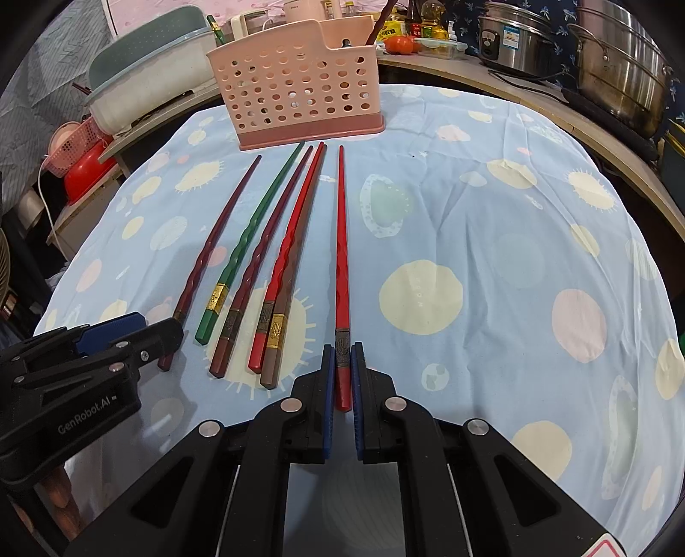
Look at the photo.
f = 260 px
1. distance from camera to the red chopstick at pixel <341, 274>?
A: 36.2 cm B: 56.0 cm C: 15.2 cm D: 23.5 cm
C
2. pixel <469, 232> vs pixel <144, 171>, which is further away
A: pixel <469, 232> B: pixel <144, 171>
B
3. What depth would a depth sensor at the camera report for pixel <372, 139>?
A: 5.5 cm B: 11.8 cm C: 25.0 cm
C
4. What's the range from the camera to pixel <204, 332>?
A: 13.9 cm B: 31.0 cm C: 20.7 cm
A
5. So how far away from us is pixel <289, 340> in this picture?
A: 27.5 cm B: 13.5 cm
B
